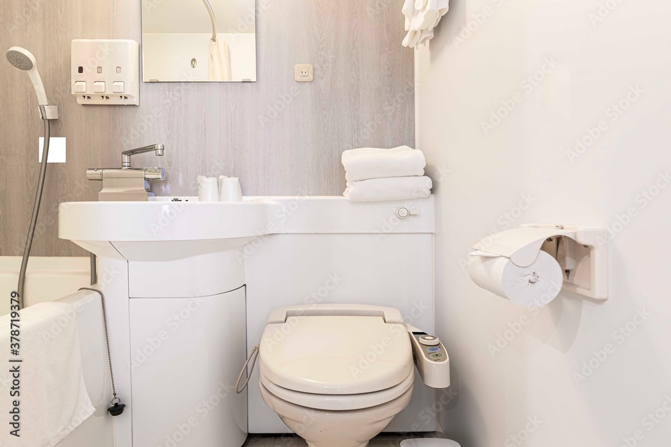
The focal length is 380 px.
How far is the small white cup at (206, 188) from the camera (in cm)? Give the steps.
Edges: (208, 176), (208, 201)
Physical size ≈ 8.8 cm
Size in pixels = 201 − 176 = 25 px
Distance from the camera = focal length × physical size ÷ size in pixels = 380 × 8.8 ÷ 25 = 133.8 cm
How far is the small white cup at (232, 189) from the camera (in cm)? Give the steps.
Edges: (230, 176), (230, 202)
Physical size ≈ 9.0 cm
Size in pixels = 202 − 176 = 26 px
Distance from the camera = focal length × physical size ÷ size in pixels = 380 × 9.0 ÷ 26 = 131.5 cm
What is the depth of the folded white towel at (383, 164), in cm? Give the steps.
Edges: (342, 166), (425, 159)
Physical size ≈ 26.8 cm
Size in pixels = √((425 − 342)² + (166 − 159)²) = 83 px
Distance from the camera = focal length × physical size ÷ size in pixels = 380 × 26.8 ÷ 83 = 122.7 cm
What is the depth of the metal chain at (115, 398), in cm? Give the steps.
Edges: (89, 286), (120, 408)
Physical size ≈ 35.2 cm
Size in pixels = √((120 − 89)² + (408 − 286)²) = 126 px
Distance from the camera = focal length × physical size ÷ size in pixels = 380 × 35.2 ÷ 126 = 106.2 cm
